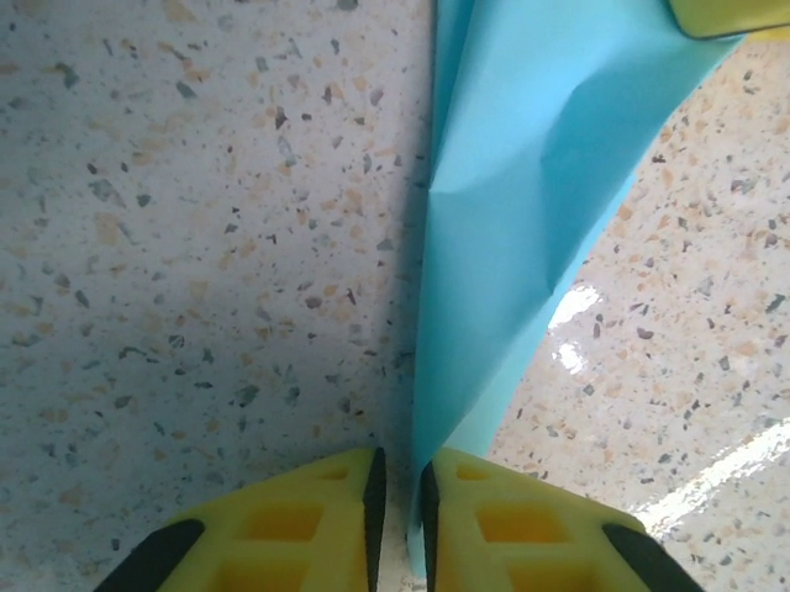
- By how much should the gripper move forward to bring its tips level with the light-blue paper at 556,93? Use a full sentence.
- The gripper's remaining advance to be level with the light-blue paper at 556,93 is 1.1 in.
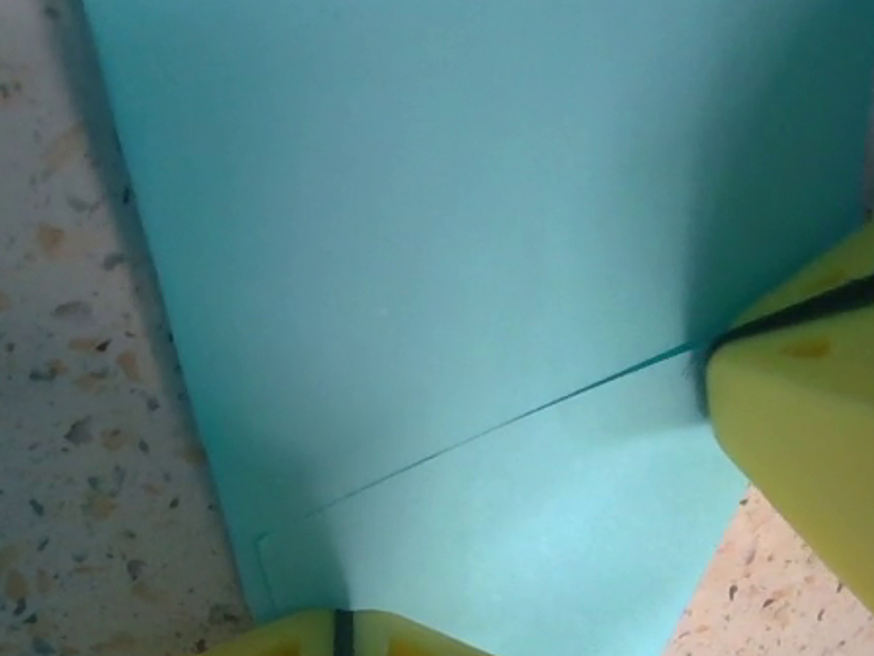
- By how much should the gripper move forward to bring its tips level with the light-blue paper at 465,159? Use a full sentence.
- The gripper's remaining advance to be level with the light-blue paper at 465,159 is 0.7 in.
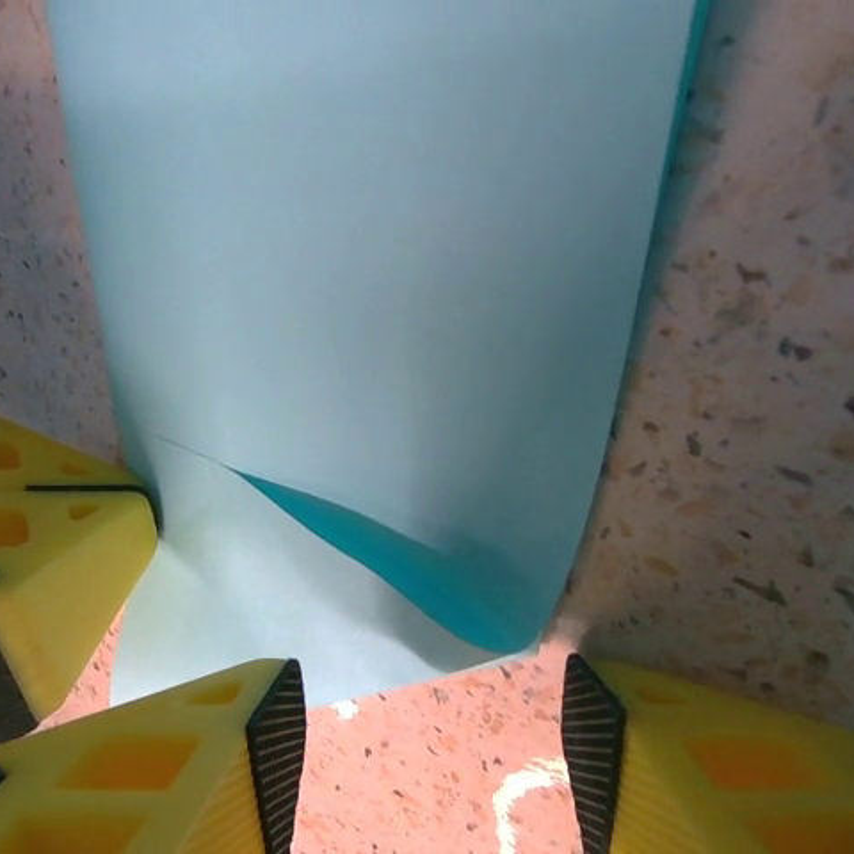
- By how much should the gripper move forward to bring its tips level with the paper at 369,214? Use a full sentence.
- The gripper's remaining advance to be level with the paper at 369,214 is 1.0 in.
